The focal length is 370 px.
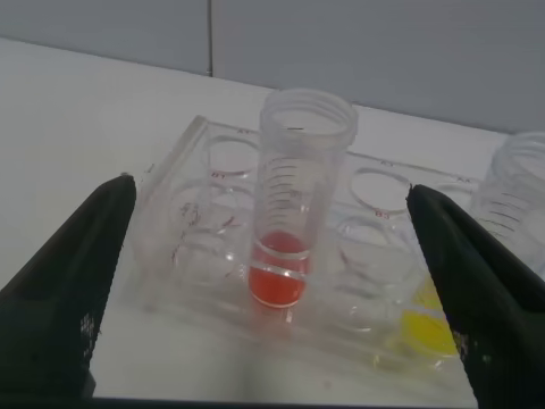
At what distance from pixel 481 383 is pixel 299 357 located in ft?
0.37

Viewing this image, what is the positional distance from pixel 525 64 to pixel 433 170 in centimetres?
11.3

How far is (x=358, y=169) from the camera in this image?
0.30m

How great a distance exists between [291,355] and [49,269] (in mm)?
139

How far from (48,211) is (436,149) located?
0.31 meters

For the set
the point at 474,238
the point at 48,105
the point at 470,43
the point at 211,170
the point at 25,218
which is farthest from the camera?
the point at 48,105

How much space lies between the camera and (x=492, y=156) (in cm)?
32.5

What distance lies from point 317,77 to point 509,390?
1.047ft

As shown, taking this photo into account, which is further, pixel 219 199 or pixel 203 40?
pixel 203 40

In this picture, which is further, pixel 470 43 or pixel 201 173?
pixel 470 43

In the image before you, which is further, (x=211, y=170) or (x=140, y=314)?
(x=211, y=170)

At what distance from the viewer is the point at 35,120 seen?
31.6 cm

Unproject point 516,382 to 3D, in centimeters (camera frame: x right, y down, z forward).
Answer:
(4.8, 3.5, 7.7)

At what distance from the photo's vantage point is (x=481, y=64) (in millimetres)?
317

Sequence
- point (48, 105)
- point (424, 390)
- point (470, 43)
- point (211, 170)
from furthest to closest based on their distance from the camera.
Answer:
point (48, 105), point (470, 43), point (211, 170), point (424, 390)

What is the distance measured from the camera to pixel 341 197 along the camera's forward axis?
0.27 meters

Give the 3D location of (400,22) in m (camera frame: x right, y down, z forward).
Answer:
(0.103, -0.148, 0.309)

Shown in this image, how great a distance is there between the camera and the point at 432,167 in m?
0.31

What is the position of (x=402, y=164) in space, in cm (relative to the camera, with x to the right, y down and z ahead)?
(10.3, -3.2, 30.6)

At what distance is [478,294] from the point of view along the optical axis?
8.8 cm

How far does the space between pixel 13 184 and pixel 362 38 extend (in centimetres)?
30.6

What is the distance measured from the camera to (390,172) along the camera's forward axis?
11.72 inches

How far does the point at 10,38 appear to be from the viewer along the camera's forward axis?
400 millimetres
